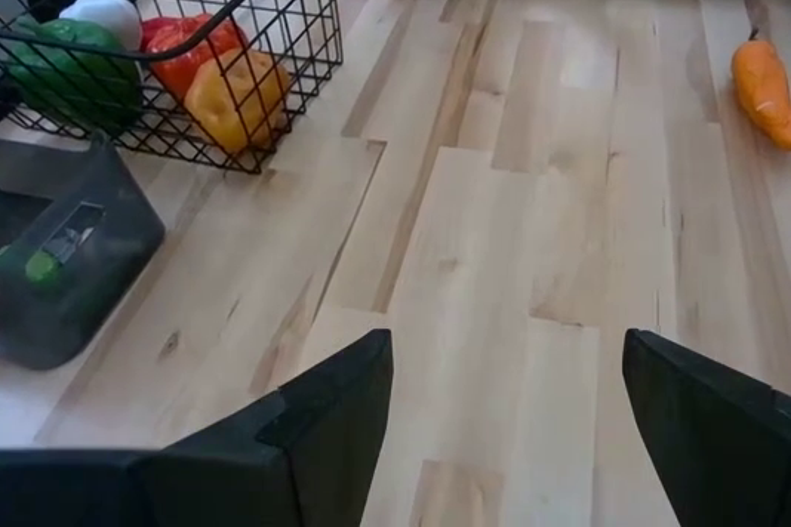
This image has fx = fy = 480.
<question>How far is the green pepper at (79, 85) from the fingertips, broken down into sideways, up-down and forward-back?
[A] 30.8cm to the right / 6.1cm up / 29.0cm forward [B] 30.8cm to the right / 6.1cm down / 29.0cm forward [C] 30.8cm to the left / 6.1cm up / 29.0cm forward [D] 30.8cm to the left / 6.1cm down / 29.0cm forward</question>
<answer>C</answer>
